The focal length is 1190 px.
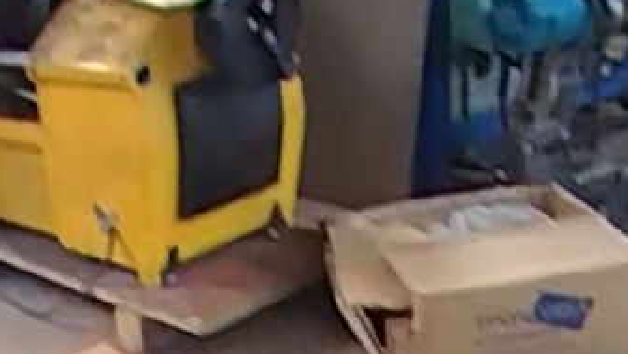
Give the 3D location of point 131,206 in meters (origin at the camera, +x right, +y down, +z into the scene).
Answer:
(-0.243, 0.040, 1.577)

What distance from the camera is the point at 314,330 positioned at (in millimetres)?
1666

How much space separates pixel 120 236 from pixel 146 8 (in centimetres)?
31.1

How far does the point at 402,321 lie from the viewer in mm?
1383

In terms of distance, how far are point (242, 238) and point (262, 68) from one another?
262 mm

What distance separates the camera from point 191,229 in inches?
63.81

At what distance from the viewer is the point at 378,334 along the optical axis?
4.583ft

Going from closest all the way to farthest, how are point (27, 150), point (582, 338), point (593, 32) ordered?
1. point (582, 338)
2. point (27, 150)
3. point (593, 32)

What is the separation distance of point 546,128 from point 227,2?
2.226 ft

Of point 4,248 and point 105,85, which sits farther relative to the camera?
point 4,248

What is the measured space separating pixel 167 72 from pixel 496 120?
0.746 meters

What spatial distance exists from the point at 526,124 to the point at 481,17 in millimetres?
192

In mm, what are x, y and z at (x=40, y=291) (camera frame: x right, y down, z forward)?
(-410, 171, 1769)

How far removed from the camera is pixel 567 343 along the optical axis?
4.628ft

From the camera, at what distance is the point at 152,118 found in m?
1.528

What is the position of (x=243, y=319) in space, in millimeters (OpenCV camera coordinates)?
(-97, 195, 1636)

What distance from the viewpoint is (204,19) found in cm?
154.0

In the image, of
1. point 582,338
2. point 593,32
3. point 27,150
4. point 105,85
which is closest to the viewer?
point 582,338

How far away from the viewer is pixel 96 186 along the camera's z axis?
1620 mm

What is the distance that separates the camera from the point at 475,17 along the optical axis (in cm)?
201.4

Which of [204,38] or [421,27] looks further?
[421,27]

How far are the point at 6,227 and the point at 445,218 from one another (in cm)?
67.2

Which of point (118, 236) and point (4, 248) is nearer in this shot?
point (118, 236)
